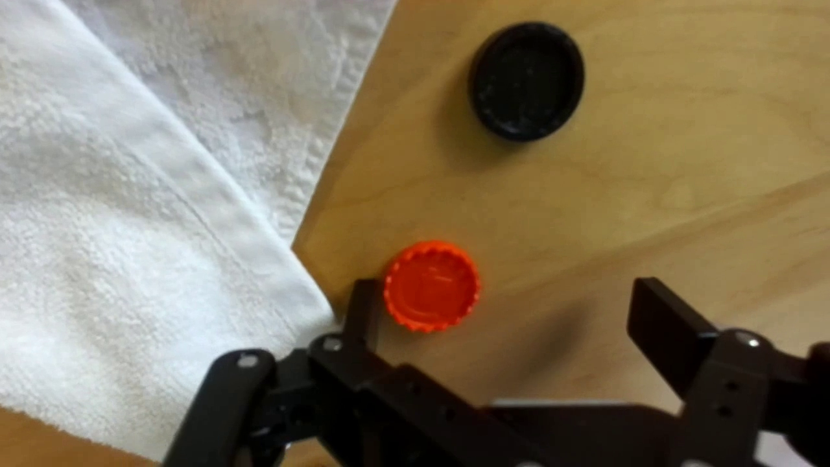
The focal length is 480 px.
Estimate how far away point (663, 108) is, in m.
0.14
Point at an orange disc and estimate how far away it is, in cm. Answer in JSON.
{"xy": [432, 286], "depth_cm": 15.3}
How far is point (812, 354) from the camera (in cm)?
11.3
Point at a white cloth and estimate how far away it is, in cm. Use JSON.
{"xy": [162, 227], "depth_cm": 12.7}
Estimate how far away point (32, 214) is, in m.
0.12
